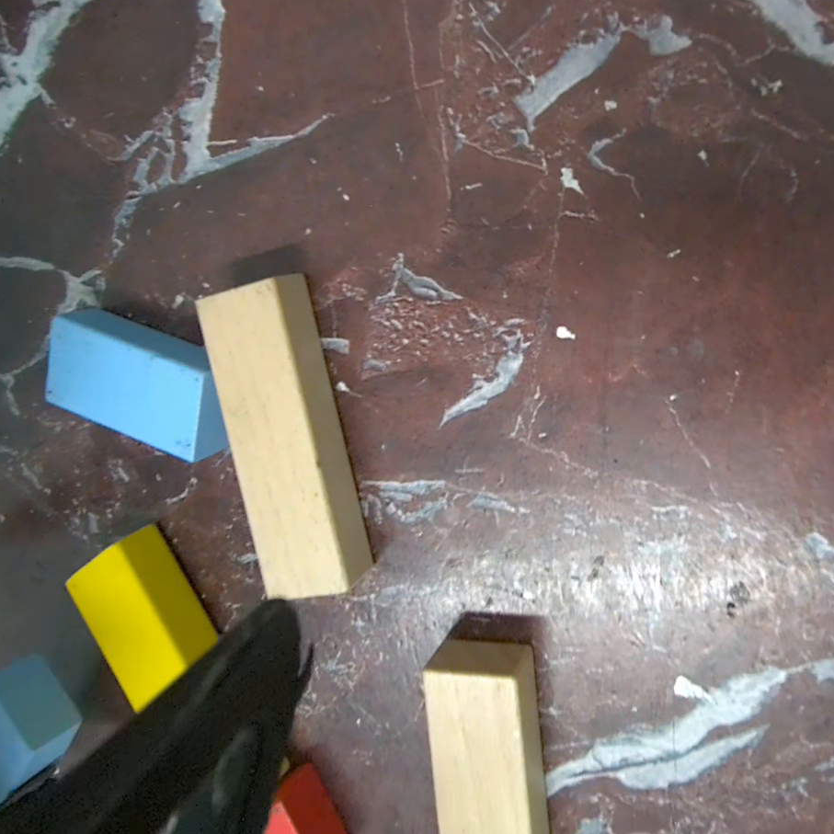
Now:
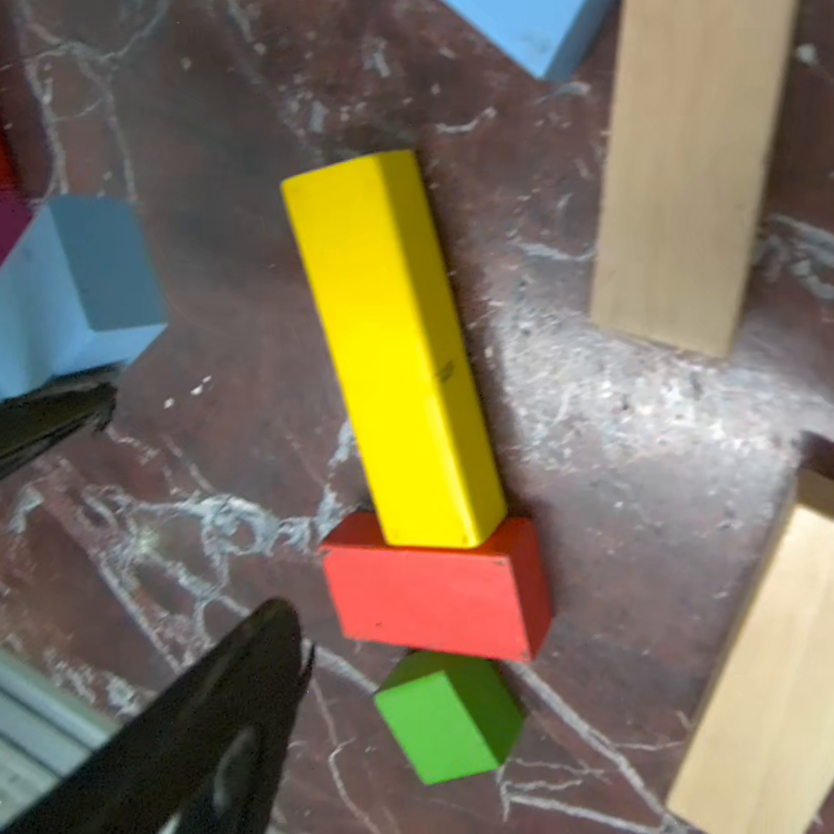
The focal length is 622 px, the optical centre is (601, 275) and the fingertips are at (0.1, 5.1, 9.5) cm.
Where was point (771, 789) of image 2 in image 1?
out of view
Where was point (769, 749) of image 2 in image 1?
out of view
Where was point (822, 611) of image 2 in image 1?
[467, 744]
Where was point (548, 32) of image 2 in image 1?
[187, 435]
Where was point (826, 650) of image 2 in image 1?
[483, 774]
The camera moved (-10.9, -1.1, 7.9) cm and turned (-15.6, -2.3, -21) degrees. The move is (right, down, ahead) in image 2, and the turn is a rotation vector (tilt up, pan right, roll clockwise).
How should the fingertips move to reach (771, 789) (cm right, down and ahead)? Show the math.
Same point in image 1: out of view, so can't triangulate
Depth ≈ 14.0 cm
Right of the camera ≈ 3.9 cm
Down from the camera ≈ 10.8 cm
Offset = (right, down, depth) − fingertips = (3.9, 10.8, 14.0) − (0.1, 5.1, 9.5) = (3.8, 5.7, 4.5) cm
Would closing now pinch that exact spot? no
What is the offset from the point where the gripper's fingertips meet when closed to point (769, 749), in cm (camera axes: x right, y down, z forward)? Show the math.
Same point in image 1: out of view, so can't triangulate
Depth ≈ 13.8 cm
Right of the camera ≈ 3.7 cm
Down from the camera ≈ 9.9 cm
Offset = (right, down, depth) − fingertips = (3.7, 9.9, 13.8) − (0.1, 5.1, 9.5) = (3.6, 4.8, 4.3) cm
Would closing now pinch that exact spot? no
